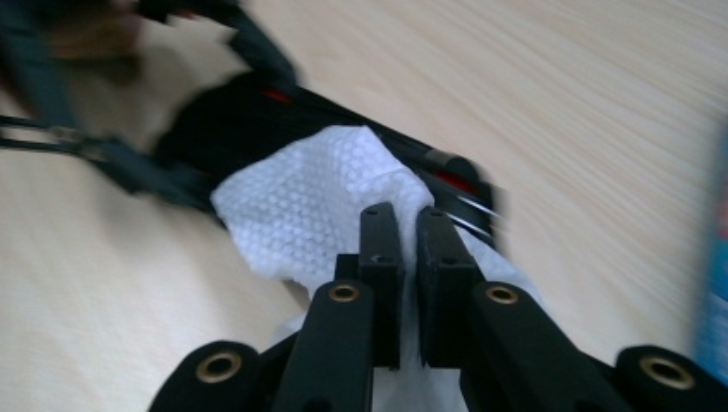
Q1. The point at (181,48) or the car seen at (232,117): which one is nearer the camera? Answer in a sentence.
A1. Of the point at (181,48) and the car seen at (232,117), the shallower in depth is the car seen at (232,117).

Q2. Depth reading at the wipe seen at (318,206), in centimetres? Answer in a sentence.
A2. The camera depth at the wipe seen at (318,206) is 11.5 centimetres.

Q3. Length of the straight line joining the wipe seen at (318,206) and the car seen at (232,117), in centimetres? Answer in a sentence.
A3. Going straight from the wipe seen at (318,206) to the car seen at (232,117) covers 7.3 centimetres.

Q4. The point at (184,318) — depth, in centimetres? Answer in a sentence.
A4. The point at (184,318) lies at roughly 14.1 centimetres from the camera.

Q5. If you measured from the camera, would the point at (284,363) or the point at (200,38) be closer? Answer in a sentence.
A5. Of the two, the point at (284,363) and the point at (200,38), the one nearest the camera is the point at (284,363).

